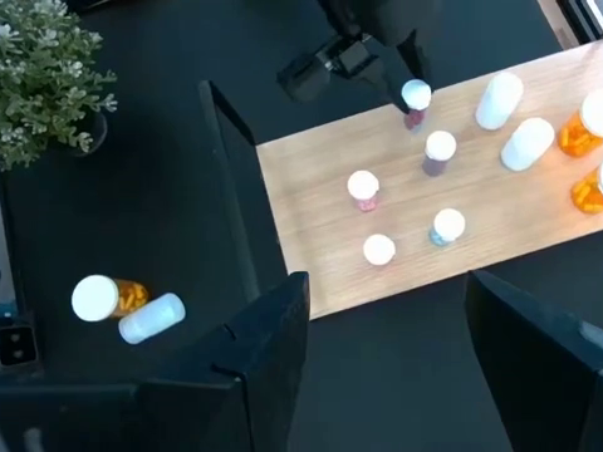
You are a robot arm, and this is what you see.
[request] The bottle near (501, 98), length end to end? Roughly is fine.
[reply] Maybe 6 cm.
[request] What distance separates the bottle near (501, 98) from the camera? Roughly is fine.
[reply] About 38 cm from the camera.
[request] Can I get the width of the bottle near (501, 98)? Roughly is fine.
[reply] About 3 cm across.
